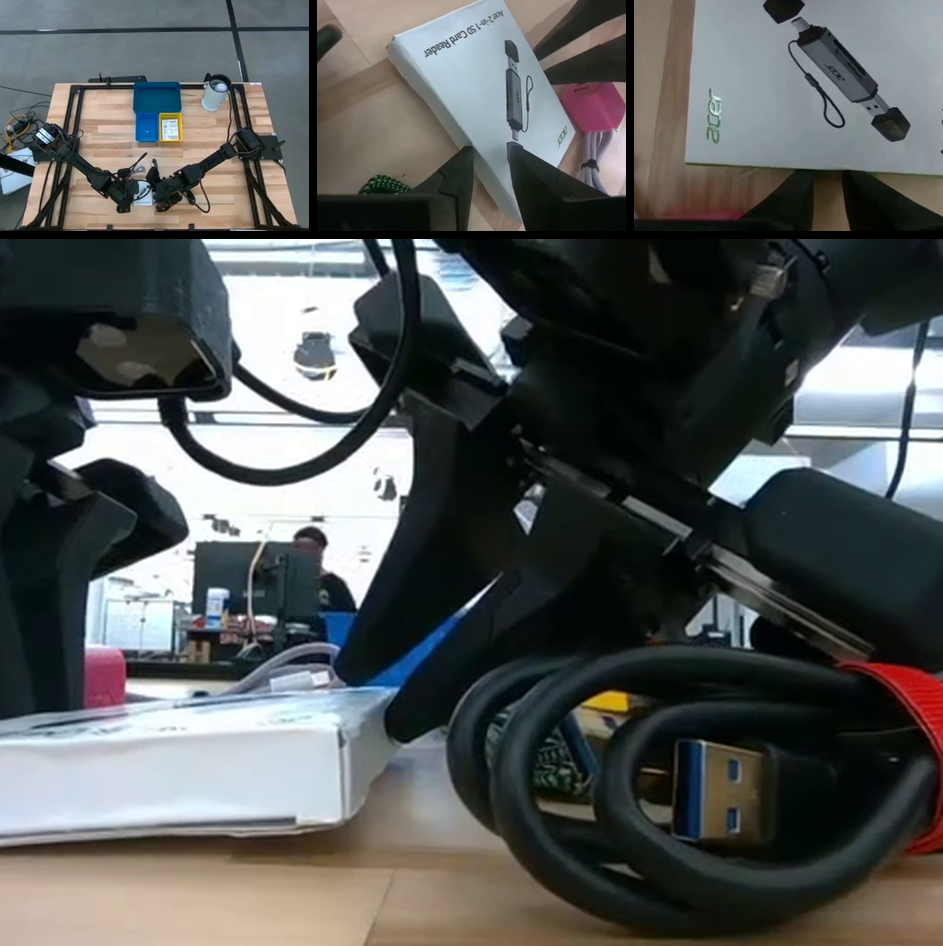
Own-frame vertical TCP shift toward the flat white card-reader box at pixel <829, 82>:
up
